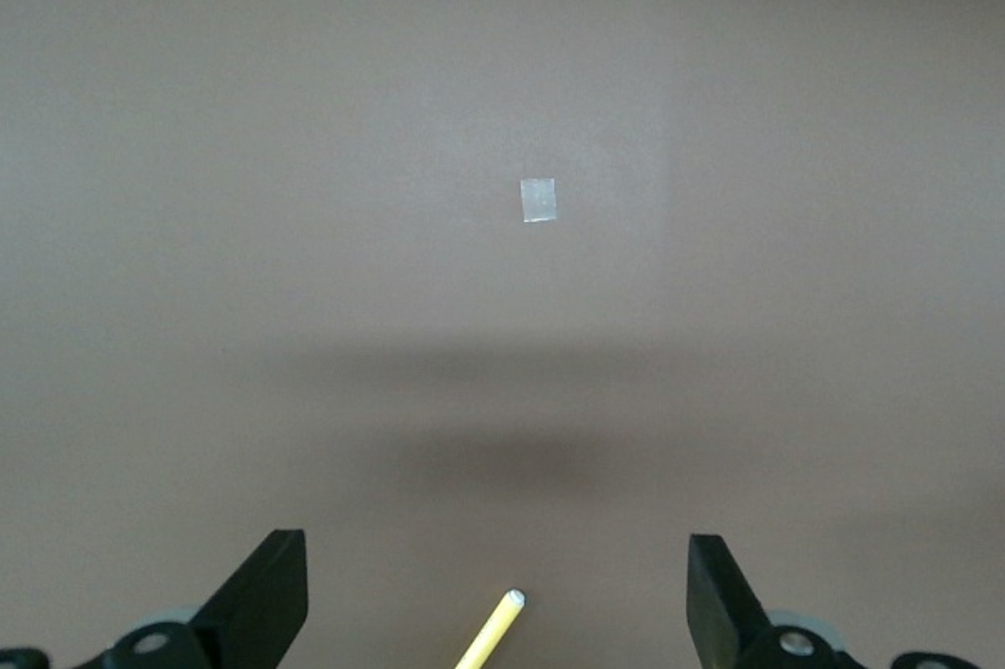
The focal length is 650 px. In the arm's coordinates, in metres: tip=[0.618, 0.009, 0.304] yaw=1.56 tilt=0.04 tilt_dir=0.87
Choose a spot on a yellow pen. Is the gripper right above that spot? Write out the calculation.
Yellow pen: at (491, 633)
Going straight down, the gripper lands at: (513, 340)
Error right in the image ≈ -0.021 m
Error up in the image ≈ -0.217 m
Image right, in the arm's axes = (cos(yaw), sin(yaw)) = (cos(1.56), sin(1.56)) = (0.011, 1.000)
Image up, in the arm's axes = (-sin(yaw), cos(yaw)) = (-1.000, 0.011)
Move = error right * image right + error up * image up = -0.021 * (0.011, 1.000) + (-0.217) * (-1.000, 0.011) = (0.217, -0.023) m
New position = tip + move = (0.618, 0.009) + (0.217, -0.023) = (0.835, -0.014) m
Length of the move = sqrt(0.217^2 + (-0.023)^2) = 0.218 m
Lined up (within 0.02 m)? 0.218 >= 0.02, so no
